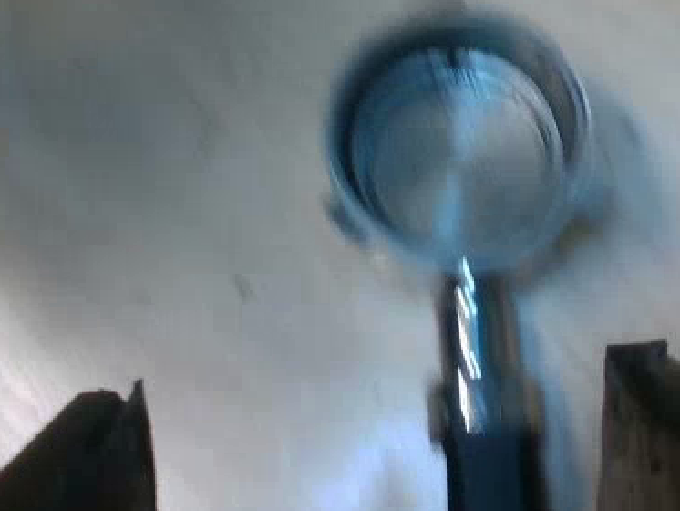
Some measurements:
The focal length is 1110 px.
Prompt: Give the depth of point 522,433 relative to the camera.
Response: Maybe 25.2 centimetres.

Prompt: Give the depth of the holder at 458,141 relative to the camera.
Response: Maybe 28.3 centimetres.

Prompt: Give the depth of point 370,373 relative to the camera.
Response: Maybe 27.9 centimetres.

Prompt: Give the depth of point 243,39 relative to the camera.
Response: Maybe 29.9 centimetres.

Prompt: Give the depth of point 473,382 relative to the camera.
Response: Maybe 25.6 centimetres.

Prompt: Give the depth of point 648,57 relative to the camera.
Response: Maybe 28.4 centimetres.

